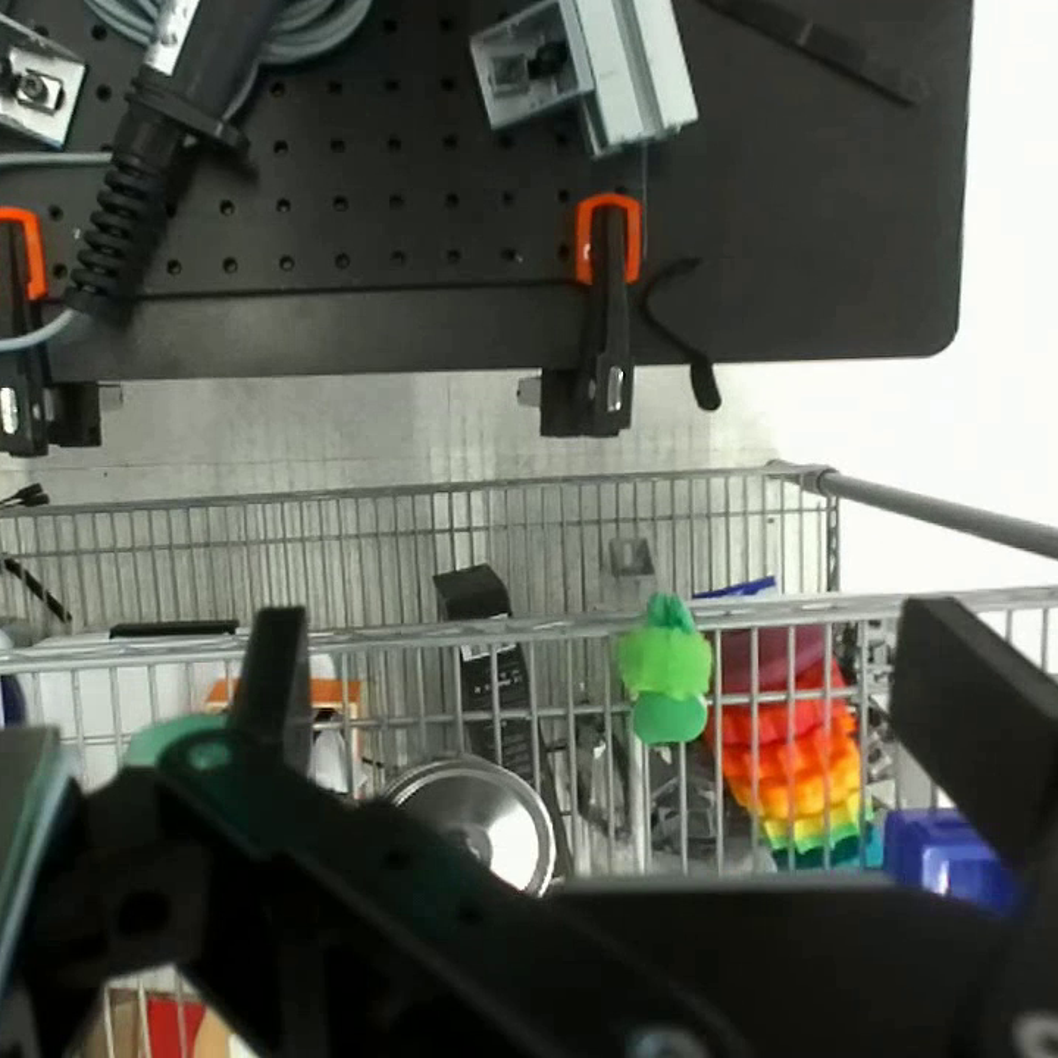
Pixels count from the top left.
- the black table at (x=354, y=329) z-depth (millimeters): 513
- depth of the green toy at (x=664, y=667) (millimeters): 541
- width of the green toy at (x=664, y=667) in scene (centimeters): 4.6
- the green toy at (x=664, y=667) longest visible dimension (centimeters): 7.6
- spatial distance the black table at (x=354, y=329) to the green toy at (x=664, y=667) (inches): 8.9
